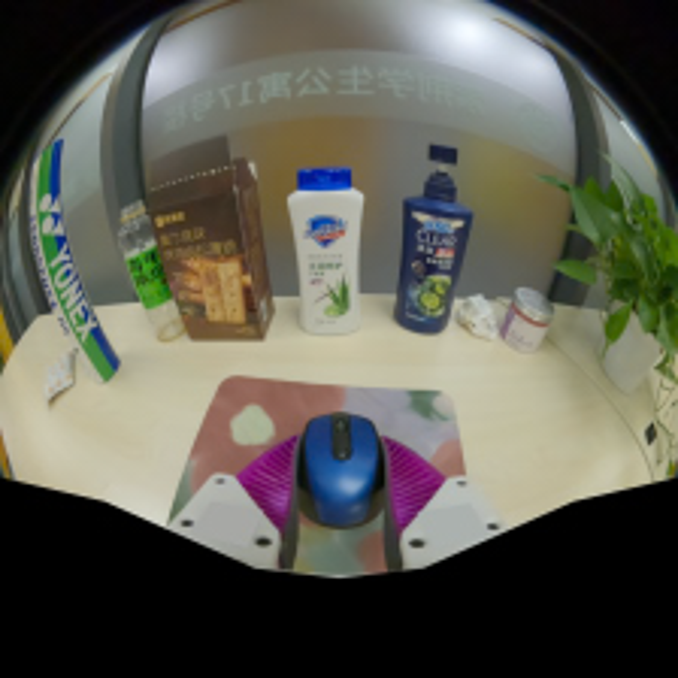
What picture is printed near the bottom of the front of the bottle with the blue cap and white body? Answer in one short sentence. It has a picture of a green aloe plant on it.
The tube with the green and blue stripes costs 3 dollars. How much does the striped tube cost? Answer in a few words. 3 dollars
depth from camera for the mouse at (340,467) 4.6 inches
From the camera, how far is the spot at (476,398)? 10.3 inches
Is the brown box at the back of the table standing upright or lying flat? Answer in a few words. Standing upright
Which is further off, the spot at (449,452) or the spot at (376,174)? the spot at (376,174)
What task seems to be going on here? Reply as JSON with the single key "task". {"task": "gripping or placing a computer mouse on a mouse pad"}
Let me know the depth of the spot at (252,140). 13.4 inches
